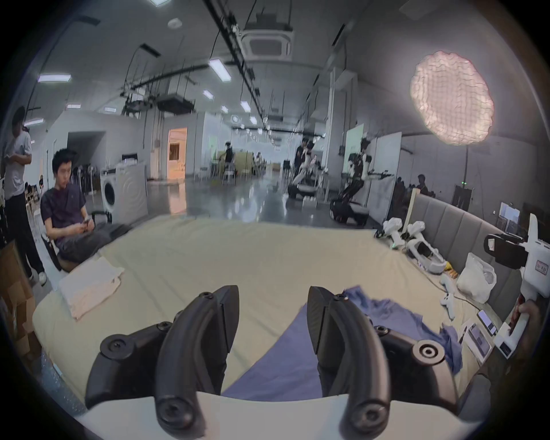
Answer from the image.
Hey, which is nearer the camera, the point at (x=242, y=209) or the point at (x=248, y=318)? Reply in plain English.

The point at (x=248, y=318).

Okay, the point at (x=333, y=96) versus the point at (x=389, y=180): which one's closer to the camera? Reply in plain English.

It's the point at (x=389, y=180).

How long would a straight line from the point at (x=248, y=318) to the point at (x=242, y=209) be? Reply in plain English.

It comes to 2.72m.

